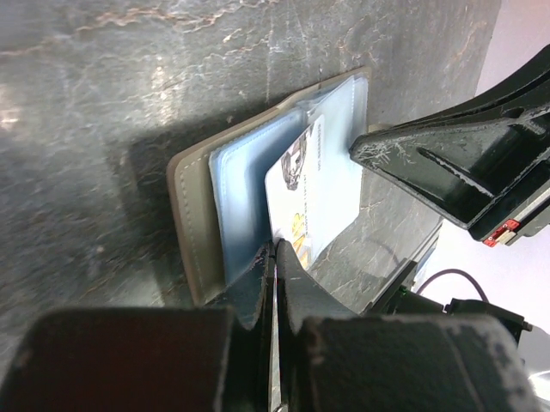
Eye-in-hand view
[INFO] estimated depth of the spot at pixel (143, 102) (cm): 9.7
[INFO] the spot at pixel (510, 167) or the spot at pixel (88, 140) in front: spot at pixel (88, 140)
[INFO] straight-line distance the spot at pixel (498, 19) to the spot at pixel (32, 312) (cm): 70.5
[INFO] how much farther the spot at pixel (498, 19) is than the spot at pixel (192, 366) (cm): 51.3
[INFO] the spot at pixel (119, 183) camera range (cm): 9.9
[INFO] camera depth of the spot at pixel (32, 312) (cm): 8.9
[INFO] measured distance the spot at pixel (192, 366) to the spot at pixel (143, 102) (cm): 8.7
